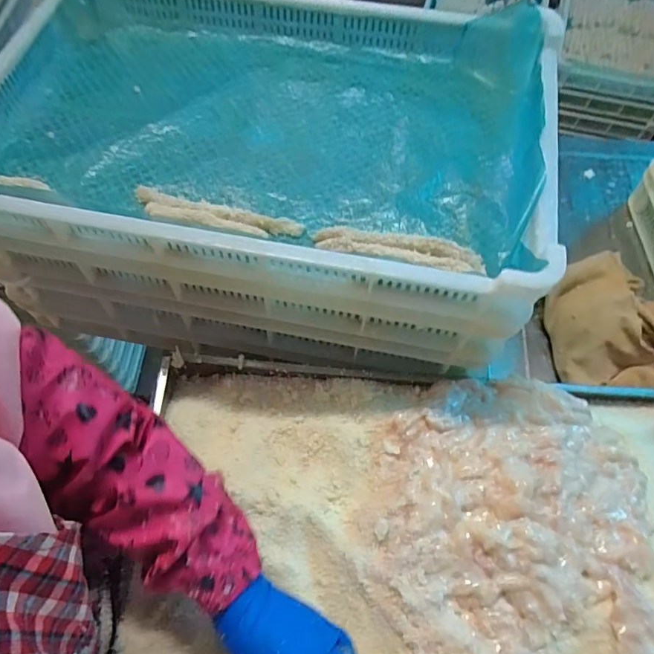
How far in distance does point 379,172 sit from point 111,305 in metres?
0.330

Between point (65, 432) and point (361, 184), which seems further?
point (361, 184)

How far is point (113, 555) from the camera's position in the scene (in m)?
0.379

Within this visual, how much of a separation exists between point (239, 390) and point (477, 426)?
0.255m

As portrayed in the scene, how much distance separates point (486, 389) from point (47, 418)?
40.4 cm

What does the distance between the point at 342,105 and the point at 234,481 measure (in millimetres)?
432

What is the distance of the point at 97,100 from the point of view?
0.587 m

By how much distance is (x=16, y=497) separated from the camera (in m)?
0.215

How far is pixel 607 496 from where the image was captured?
16.09 inches

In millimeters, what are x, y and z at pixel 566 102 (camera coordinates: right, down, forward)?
(756, -685, 1697)

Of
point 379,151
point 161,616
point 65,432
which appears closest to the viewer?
point 65,432

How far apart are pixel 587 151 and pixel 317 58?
0.494m

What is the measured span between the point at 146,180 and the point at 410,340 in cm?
32.0

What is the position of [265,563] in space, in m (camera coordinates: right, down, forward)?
(-0.058, 0.222, 0.395)

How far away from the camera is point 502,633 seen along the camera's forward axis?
13.50 inches

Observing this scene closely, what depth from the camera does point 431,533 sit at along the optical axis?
1.269 feet

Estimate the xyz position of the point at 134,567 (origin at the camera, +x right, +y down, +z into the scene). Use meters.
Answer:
(-0.177, 0.221, 0.379)

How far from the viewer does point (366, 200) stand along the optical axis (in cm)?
49.2

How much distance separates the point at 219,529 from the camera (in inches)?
12.73

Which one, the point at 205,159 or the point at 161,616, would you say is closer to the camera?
the point at 161,616

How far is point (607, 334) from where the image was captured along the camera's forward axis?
57.4cm

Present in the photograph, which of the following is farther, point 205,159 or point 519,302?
point 205,159

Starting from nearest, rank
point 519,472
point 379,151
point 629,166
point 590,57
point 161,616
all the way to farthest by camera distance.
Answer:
1. point 161,616
2. point 519,472
3. point 379,151
4. point 629,166
5. point 590,57
